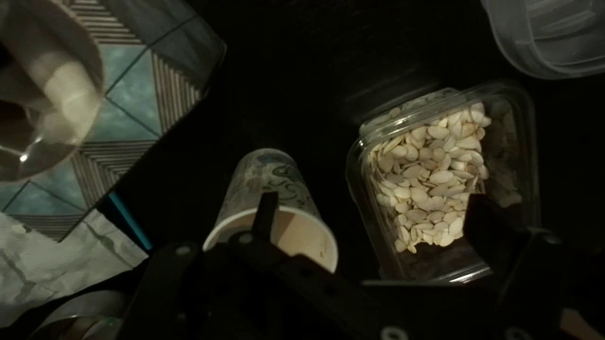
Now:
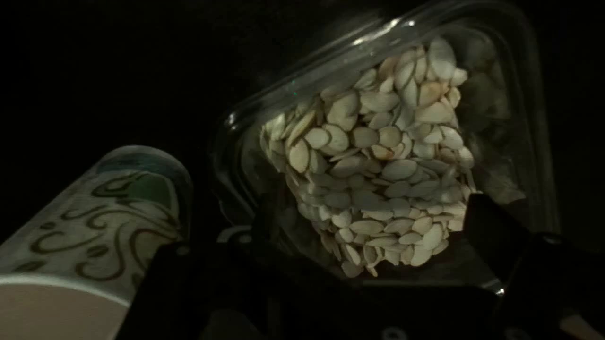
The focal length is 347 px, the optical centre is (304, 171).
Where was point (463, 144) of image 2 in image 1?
[483, 163]
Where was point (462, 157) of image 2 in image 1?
[481, 171]
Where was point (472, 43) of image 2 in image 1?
[494, 103]
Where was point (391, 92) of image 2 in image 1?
[445, 127]
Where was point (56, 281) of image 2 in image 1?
[298, 211]
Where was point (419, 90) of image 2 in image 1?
[462, 127]
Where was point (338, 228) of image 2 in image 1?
[398, 214]
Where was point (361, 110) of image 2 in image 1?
[427, 137]
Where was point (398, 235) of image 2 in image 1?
[433, 223]
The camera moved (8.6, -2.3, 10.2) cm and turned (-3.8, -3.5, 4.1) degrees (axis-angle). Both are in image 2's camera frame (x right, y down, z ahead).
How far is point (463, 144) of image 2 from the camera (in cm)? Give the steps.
In image 1: (483, 163)
Lens distortion: small
Corrected for the turn = (483, 163) rotated by (3.8, 3.5, -4.1) degrees = (510, 125)
Disparity in x = 510 − 463 = 47 px
Pixels from centre = 510 − 304 = 206 px
Depth = (focal length × move right − pixels from centre × move ahead) ÷ disparity = (347 × 8.6 − 206 × 10.2) ÷ 47 = (2984.2 − 2101.2) ÷ 47 = 883 ÷ 47 = 18.8 cm
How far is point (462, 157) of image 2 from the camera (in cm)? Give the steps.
In image 1: (481, 171)
Lens distortion: small
Corrected for the turn = (481, 171) rotated by (3.8, 3.5, -4.1) degrees = (508, 134)
Disparity in x = 508 − 462 = 46 px
Pixels from centre = 508 − 304 = 204 px
Depth = (focal length × move right − pixels from centre × move ahead) ÷ disparity = (347 × 8.6 − 204 × 10.2) ÷ 46 = (2984.2 − 2080.8) ÷ 46 = 903.4 ÷ 46 = 19.6 cm
